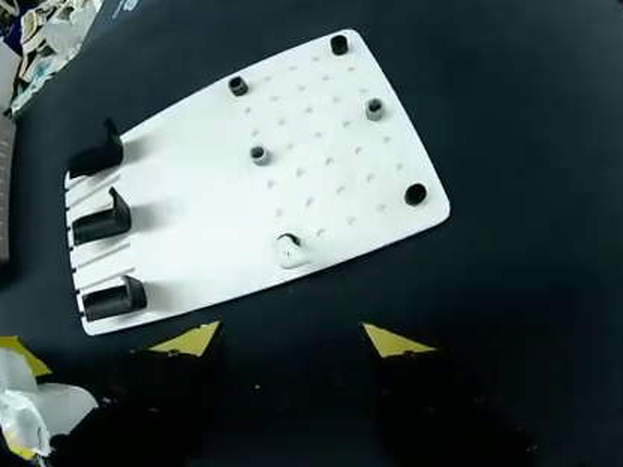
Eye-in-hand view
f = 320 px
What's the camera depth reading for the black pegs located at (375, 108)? approx. 188 millimetres
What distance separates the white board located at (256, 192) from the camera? approx. 201 millimetres
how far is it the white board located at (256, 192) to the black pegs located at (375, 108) approx. 94 millimetres
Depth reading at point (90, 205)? approx. 228 millimetres
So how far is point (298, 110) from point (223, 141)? approx. 57 millimetres
